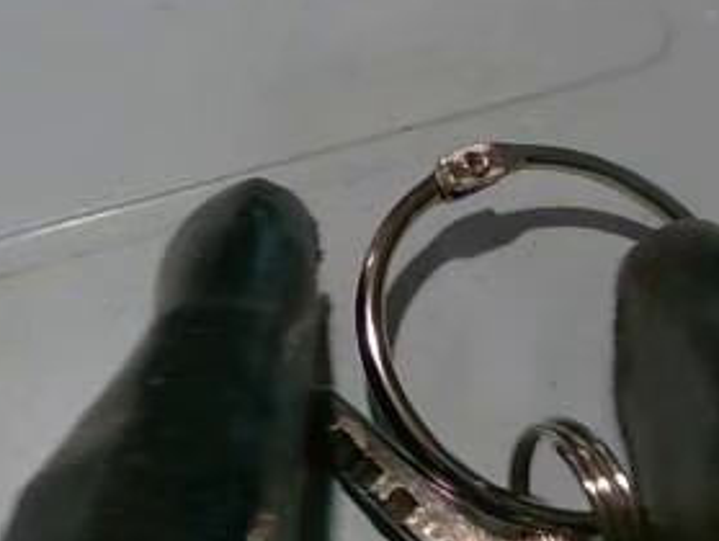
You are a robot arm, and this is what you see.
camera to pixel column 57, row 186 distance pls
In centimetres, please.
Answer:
Around 11.7 centimetres.
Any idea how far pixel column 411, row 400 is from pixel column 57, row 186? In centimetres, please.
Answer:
Roughly 4.7 centimetres.
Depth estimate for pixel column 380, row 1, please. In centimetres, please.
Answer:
Depth: 13.8 centimetres.
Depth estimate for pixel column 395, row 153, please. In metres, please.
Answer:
Estimated at 0.122 metres.
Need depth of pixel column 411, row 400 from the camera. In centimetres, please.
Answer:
Roughly 10.2 centimetres from the viewpoint.
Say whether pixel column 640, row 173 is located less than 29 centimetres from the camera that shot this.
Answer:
Yes.
